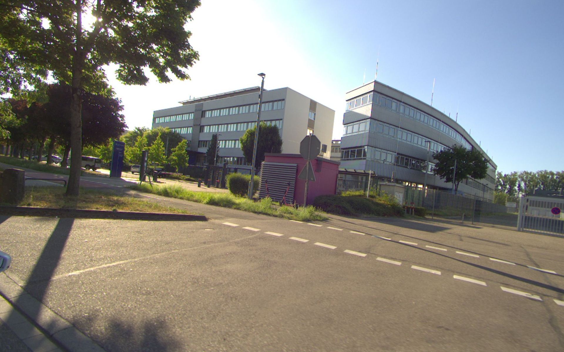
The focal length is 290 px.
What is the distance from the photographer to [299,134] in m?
58.0

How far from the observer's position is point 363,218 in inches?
513

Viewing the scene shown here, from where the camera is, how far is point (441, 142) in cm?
4987

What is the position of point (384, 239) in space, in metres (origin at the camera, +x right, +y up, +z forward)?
(2.87, -1.50, 8.19)

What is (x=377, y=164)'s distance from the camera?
39867 mm

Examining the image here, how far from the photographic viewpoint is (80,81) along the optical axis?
362 inches

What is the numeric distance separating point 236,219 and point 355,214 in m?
7.46

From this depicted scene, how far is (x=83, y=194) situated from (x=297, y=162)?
417 inches

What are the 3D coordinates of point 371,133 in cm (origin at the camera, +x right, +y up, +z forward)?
(1415, 787, 4653)

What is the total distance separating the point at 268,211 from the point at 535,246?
30.8 feet

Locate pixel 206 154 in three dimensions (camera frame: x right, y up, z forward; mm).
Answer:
(-16443, 6129, 62192)

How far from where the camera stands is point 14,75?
695 inches

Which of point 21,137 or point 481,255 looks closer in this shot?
point 481,255

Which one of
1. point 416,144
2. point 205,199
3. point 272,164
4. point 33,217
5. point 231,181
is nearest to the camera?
point 33,217

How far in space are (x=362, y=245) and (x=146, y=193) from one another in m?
10.9

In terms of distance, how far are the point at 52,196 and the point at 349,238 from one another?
8949mm

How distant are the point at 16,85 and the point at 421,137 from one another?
4801 centimetres

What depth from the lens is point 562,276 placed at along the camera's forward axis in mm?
6061

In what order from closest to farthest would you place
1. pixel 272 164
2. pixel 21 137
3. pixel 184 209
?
pixel 184 209 → pixel 272 164 → pixel 21 137

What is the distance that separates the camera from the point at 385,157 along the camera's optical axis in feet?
134

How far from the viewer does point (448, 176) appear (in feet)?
141

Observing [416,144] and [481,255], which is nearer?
[481,255]

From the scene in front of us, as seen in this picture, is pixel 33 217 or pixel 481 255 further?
pixel 481 255
